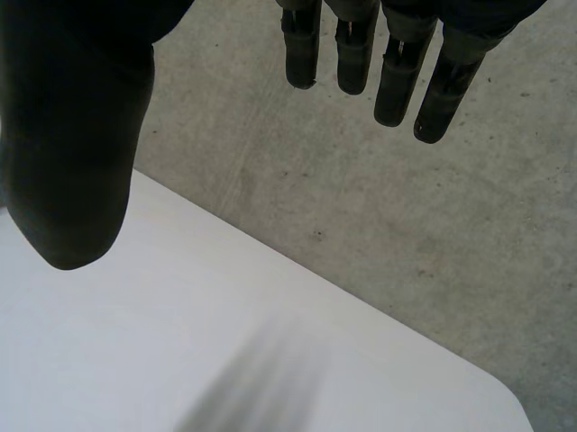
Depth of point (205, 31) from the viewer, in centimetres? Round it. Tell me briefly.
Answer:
From the viewpoint of this photo, point (205, 31) is 70 centimetres away.
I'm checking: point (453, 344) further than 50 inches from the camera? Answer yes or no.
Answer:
No.
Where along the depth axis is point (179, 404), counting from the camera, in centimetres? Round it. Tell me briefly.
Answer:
Point (179, 404) appears at a camera distance of 32 centimetres.
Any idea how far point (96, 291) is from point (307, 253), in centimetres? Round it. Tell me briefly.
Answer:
The direct distance between point (96, 291) and point (307, 253) works out to 41 centimetres.
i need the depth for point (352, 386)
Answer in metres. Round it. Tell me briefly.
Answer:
The distance between the lens and point (352, 386) is 0.45 metres.
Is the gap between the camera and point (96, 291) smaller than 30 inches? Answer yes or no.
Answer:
Yes.
